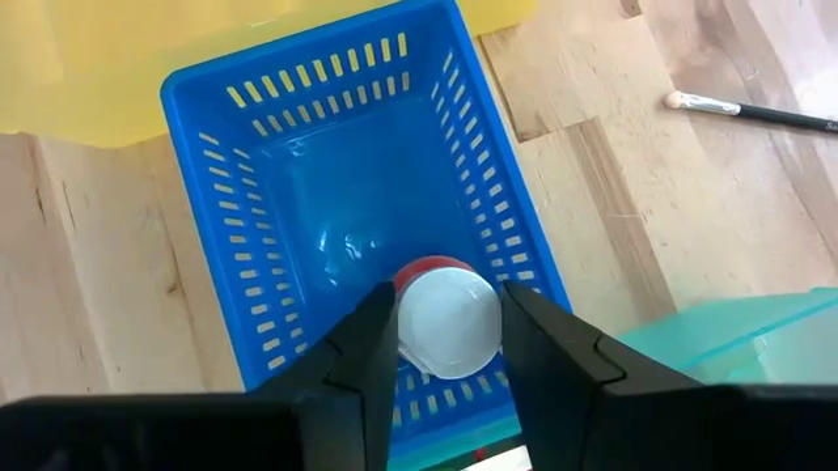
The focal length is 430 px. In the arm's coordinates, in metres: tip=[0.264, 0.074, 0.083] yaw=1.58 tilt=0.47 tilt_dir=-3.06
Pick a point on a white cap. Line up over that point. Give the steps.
White cap: at (449, 305)
Going straight down, the gripper lands at: (457, 304)
Error right in the picture ≈ -0.003 m
Error up in the picture ≈ 0.001 m
Picture right, in the arm's axes = (cos(yaw), sin(yaw)) = (cos(1.58), sin(1.58)) = (-0.009, 1.000)
Picture up, in the arm's axes = (-sin(yaw), cos(yaw)) = (-1.000, -0.009)
Move = error right * picture right + error up * picture up = -0.003 * (-0.009, 1.000) + 0.001 * (-1.000, -0.009) = (-0.001, -0.003) m
Goal = tip + move = (0.264, 0.074) + (-0.001, -0.003) = (0.263, 0.071) m
Length of the move = sqrt((-0.001)^2 + (-0.003)^2) = 0.003 m
Lined up before the move (within 0.02 m)? 0.003 < 0.02, so yes
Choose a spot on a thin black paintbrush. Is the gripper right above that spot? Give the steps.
Thin black paintbrush: at (678, 100)
Going straight down, the gripper lands at: (457, 304)
Error right in the picture ≈ 0.119 m
Error up in the picture ≈ 0.098 m
Picture right, in the arm's axes = (cos(yaw), sin(yaw)) = (cos(1.58), sin(1.58)) = (-0.009, 1.000)
Picture up, in the arm's axes = (-sin(yaw), cos(yaw)) = (-1.000, -0.009)
Move = error right * picture right + error up * picture up = 0.119 * (-0.009, 1.000) + 0.098 * (-1.000, -0.009) = (-0.099, 0.118) m
Goal = tip + move = (0.264, 0.074) + (-0.099, 0.118) = (0.165, 0.192) m
Length of the move = sqrt((-0.099)^2 + 0.118^2) = 0.154 m
Lined up (within 0.02 m)? 0.154 >= 0.02, so no
